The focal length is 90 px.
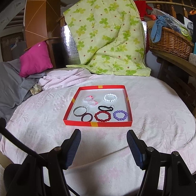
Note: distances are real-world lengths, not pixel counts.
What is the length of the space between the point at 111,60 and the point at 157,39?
495 millimetres

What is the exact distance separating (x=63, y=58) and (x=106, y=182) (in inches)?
50.62

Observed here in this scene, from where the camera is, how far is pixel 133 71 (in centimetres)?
73.5

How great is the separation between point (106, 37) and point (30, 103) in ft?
3.001

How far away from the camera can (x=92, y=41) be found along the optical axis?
2.807ft

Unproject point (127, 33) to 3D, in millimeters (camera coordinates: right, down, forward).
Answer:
(296, -703, 781)

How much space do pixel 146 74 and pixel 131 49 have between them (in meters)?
0.352

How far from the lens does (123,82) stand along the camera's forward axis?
24.72 inches

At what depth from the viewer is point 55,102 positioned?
493 millimetres

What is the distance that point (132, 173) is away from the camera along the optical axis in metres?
0.183

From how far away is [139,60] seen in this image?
86.1 centimetres

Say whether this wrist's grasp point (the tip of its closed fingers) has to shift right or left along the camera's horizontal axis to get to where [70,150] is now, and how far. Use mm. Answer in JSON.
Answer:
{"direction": "left", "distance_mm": 35}

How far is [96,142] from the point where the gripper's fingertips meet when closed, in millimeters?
187

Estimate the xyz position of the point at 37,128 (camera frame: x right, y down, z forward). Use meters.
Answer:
(-0.287, 0.133, 0.350)

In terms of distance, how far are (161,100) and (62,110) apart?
1.741 ft

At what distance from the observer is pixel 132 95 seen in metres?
0.479

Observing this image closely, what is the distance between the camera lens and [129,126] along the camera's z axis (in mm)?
318

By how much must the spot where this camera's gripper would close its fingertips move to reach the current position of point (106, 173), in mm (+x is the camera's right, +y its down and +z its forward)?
(12, 162, 72)

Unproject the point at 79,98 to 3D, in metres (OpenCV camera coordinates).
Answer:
(-0.103, 0.000, 0.498)

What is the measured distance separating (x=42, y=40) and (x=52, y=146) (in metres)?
1.073

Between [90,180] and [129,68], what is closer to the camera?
[90,180]

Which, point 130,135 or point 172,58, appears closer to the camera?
point 130,135

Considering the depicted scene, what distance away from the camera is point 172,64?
83.4 centimetres

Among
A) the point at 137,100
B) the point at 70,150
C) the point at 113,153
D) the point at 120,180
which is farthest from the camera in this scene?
the point at 137,100

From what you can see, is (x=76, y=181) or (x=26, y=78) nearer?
(x=76, y=181)

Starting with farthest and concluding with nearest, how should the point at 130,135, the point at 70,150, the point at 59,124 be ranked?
the point at 59,124
the point at 130,135
the point at 70,150

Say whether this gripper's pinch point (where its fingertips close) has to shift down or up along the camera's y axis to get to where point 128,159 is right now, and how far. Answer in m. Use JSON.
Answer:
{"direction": "down", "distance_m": 0.134}
